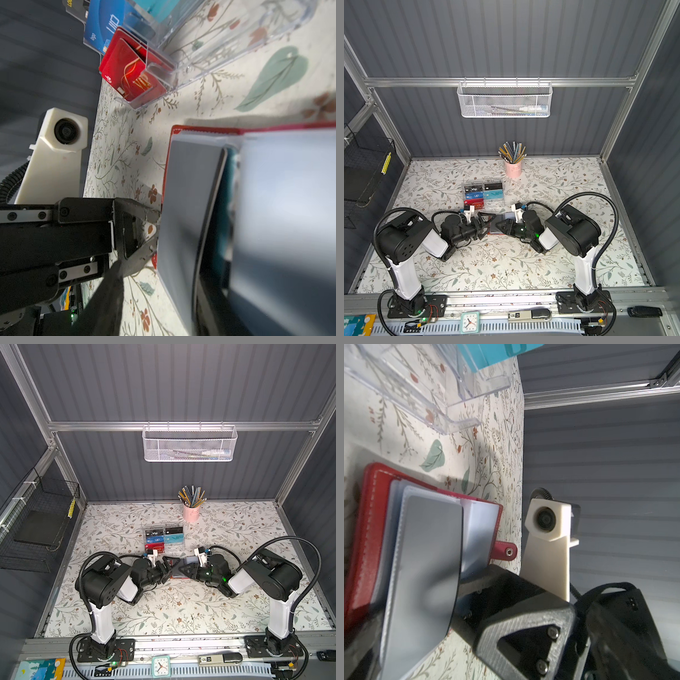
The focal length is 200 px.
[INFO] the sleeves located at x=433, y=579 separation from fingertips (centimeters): 3.9
